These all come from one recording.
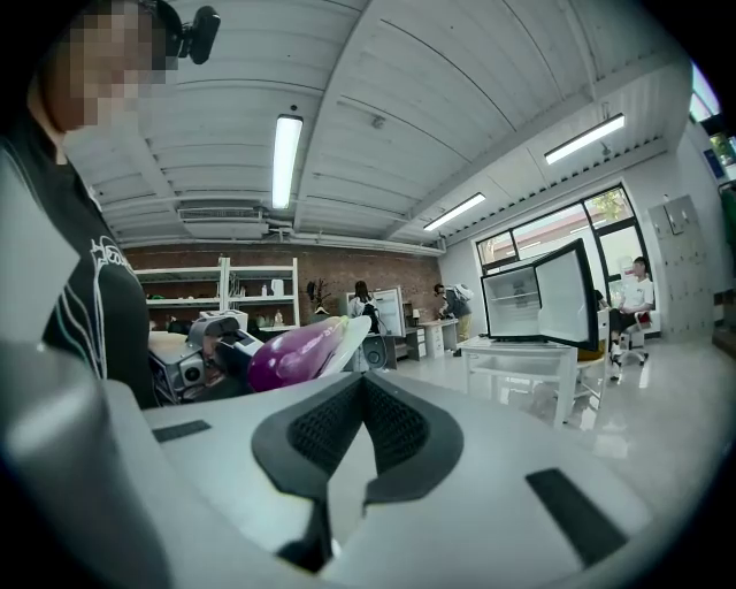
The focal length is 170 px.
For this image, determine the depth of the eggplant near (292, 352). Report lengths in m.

0.12 meters

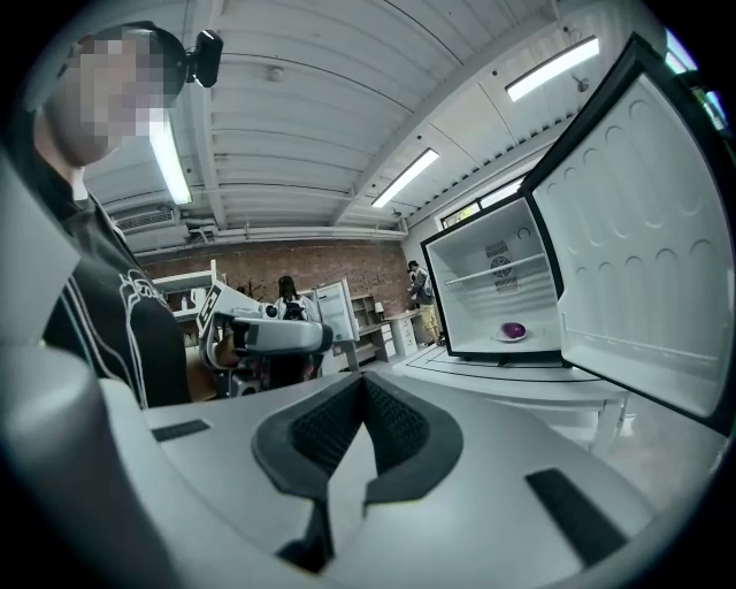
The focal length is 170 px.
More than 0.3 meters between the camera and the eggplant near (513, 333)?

yes

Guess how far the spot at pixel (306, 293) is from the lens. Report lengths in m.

2.44 meters

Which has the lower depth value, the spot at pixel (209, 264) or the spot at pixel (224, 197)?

the spot at pixel (224, 197)

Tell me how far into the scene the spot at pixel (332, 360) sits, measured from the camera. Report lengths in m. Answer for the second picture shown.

2.60 meters

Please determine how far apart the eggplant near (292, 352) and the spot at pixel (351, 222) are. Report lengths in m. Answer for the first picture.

3.47 meters

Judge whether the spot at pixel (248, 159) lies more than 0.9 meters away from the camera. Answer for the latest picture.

yes

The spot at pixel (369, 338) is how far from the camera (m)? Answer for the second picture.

3.24 meters

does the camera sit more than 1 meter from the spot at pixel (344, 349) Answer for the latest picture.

yes

